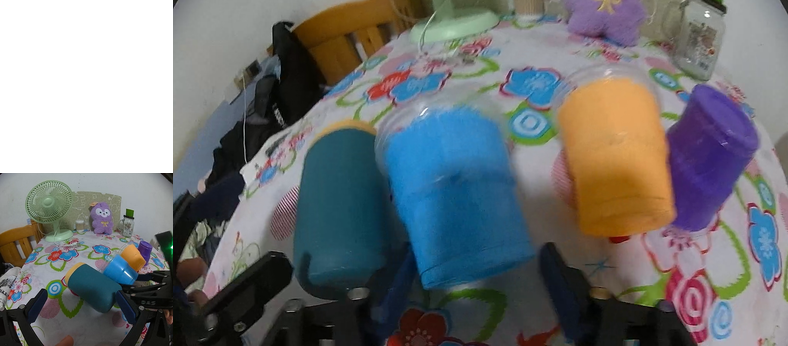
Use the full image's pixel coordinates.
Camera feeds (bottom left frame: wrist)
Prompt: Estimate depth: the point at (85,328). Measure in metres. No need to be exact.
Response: 0.11

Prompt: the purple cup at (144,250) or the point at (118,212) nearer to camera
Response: purple cup at (144,250)

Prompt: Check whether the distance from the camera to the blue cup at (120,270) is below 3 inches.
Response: No.

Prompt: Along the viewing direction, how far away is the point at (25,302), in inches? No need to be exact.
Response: 6

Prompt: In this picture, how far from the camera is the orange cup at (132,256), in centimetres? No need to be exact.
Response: 22

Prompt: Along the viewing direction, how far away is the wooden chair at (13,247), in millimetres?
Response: 485

